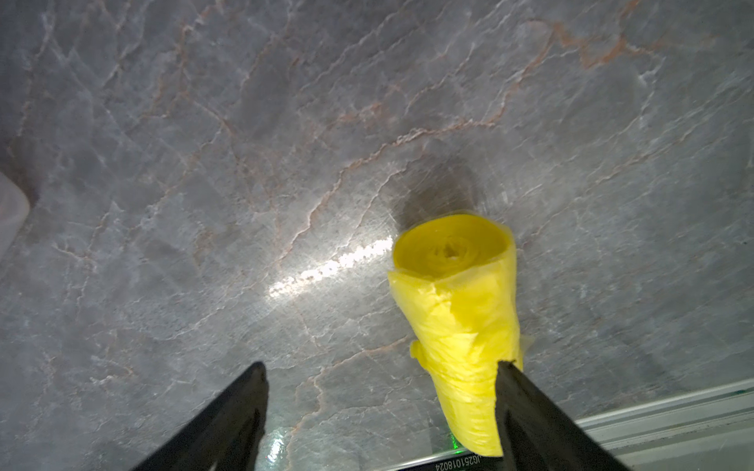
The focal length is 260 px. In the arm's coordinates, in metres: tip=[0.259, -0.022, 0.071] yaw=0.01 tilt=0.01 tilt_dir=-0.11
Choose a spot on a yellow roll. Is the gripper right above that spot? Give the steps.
Yellow roll: pixel (469, 326)
Going straight down, the gripper lands at: (378, 272)
Error right in the picture ≈ 0.034 m
Error up in the picture ≈ 0.013 m (measured parallel to the ground, though from here the point appears below the landing spot)
Picture right, in the arm's axes = (cos(yaw), sin(yaw)) = (cos(0.01), sin(0.01)) = (1.000, 0.010)
Picture up, in the arm's axes = (-sin(yaw), cos(yaw)) = (-0.010, 1.000)
Move = error right * picture right + error up * picture up = 0.034 * (1.000, 0.010) + 0.013 * (-0.010, 1.000) = (0.034, 0.013) m
New position = tip + move = (0.259, -0.022) + (0.034, 0.013) = (0.293, -0.009) m
Distance to move = sqrt(0.034^2 + 0.013^2) = 0.036 m
Lined up (within 0.02 m)? 0.036 >= 0.02, so no
